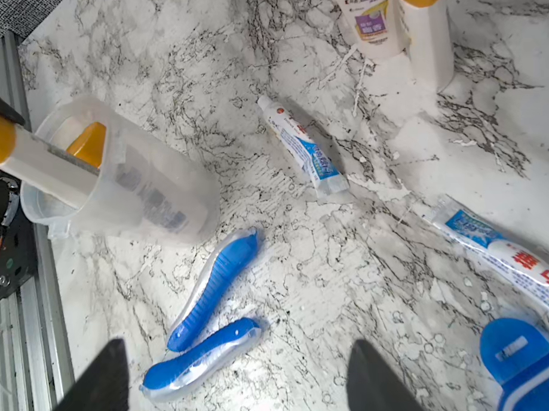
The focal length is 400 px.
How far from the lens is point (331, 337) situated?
0.292 meters

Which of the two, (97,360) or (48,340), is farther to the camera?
(48,340)

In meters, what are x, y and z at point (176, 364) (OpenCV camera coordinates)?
(-0.075, 0.109, 0.317)

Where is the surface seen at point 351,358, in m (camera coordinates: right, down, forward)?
(0.017, 0.032, 0.103)

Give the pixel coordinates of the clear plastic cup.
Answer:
(170, 194)

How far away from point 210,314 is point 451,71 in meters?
0.242

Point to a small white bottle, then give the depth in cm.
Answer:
[52,169], 21.7 cm

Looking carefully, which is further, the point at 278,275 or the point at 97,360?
the point at 278,275

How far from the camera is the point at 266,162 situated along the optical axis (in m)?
0.342

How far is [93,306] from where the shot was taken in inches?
15.13

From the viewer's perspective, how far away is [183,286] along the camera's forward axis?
0.349 metres

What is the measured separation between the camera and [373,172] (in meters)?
0.304

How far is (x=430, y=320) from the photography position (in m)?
0.271

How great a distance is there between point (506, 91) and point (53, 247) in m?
0.440

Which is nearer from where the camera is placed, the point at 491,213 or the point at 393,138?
the point at 491,213

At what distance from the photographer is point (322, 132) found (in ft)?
1.075

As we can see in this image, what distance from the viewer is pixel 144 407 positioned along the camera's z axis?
0.339 metres

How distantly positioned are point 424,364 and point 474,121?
15.0cm

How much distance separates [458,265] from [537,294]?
4.2 centimetres
